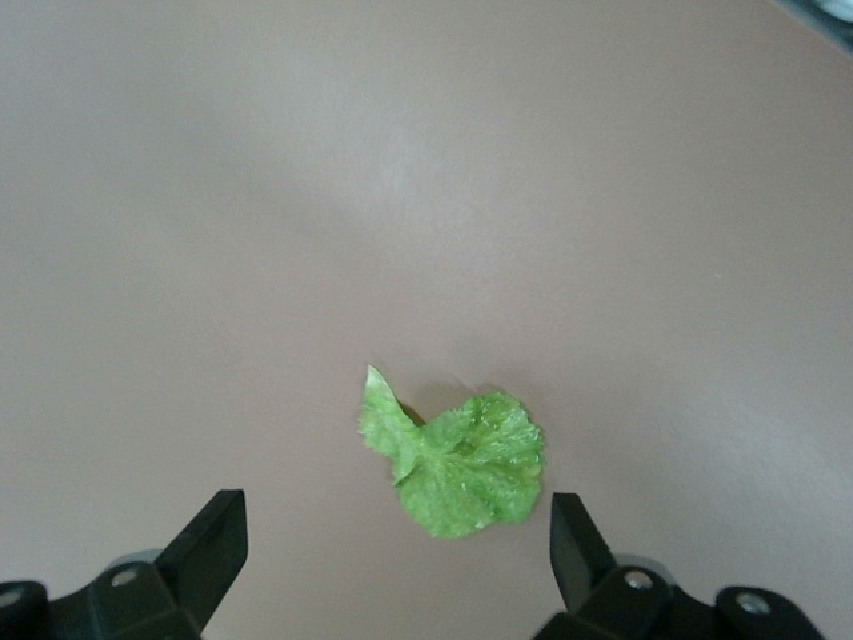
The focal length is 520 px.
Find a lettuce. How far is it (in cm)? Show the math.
Position in the image: (456, 460)
Edge pixels: (364, 443), (540, 478)
Size in the image = sqrt((540 - 364)^2 + (478 - 443)^2) = 179 px
True size ≈ 14.7 cm
Distance from the camera = focal length * true size / size in the image = 520 * 14.7 / 179 = 42.7 cm
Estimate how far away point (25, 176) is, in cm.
47.0
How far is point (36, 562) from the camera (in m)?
0.497
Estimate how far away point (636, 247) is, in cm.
38.8
